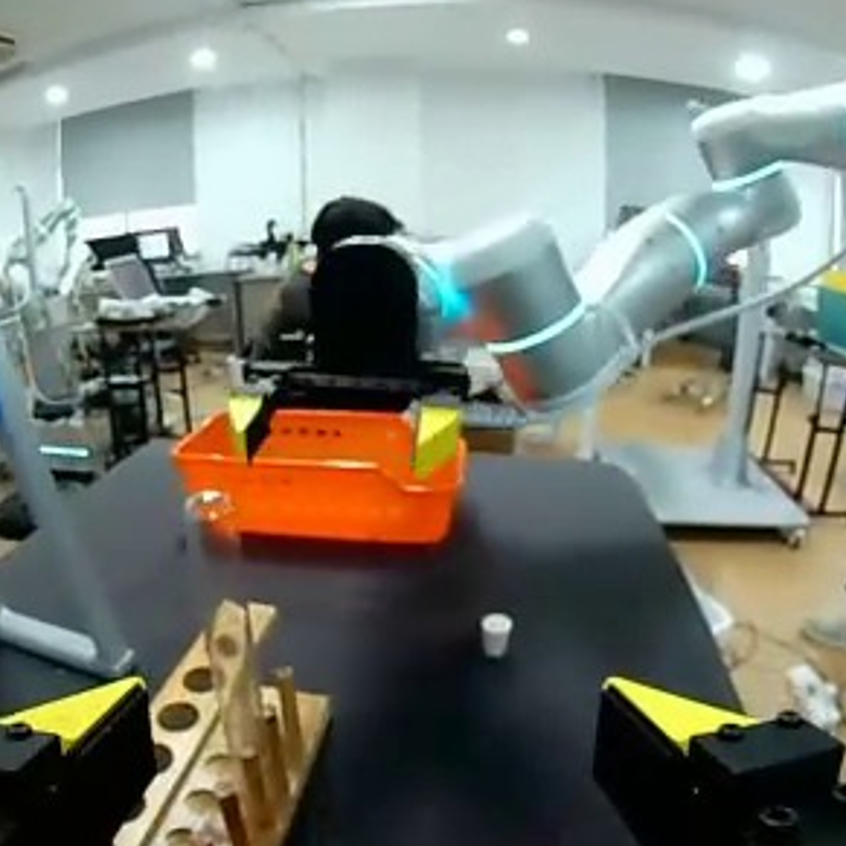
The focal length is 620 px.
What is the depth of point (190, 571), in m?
0.561
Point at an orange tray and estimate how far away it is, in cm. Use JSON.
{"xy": [329, 475], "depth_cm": 57.7}
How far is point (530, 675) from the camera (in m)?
0.422
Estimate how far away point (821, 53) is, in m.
2.544
